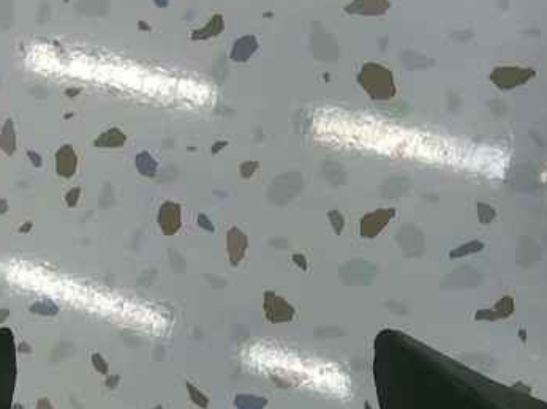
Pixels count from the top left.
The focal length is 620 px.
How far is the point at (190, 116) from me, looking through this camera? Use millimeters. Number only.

343

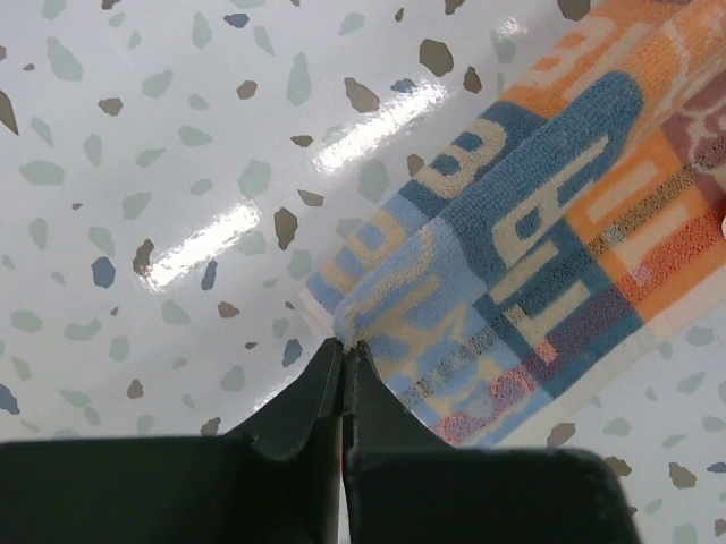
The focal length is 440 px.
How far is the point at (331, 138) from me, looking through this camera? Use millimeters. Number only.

217

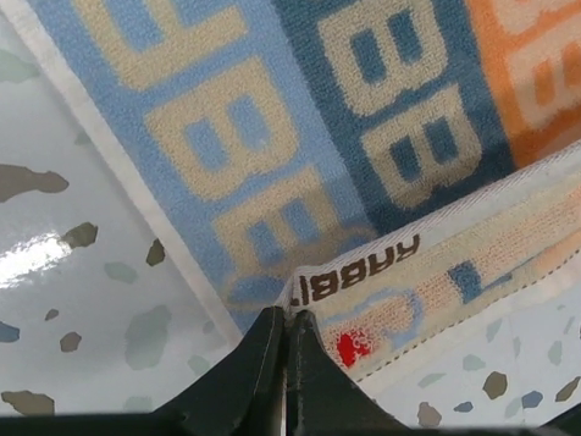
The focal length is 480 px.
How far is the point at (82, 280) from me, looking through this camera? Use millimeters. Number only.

163

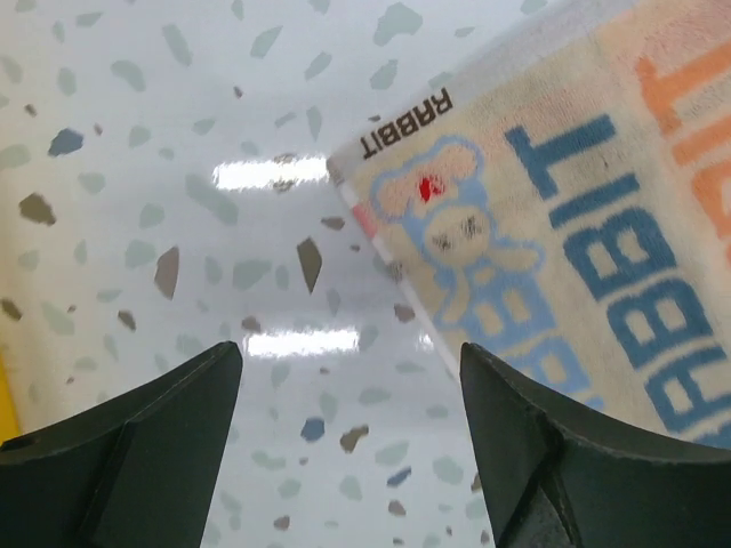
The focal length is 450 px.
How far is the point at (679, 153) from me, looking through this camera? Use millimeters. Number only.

196

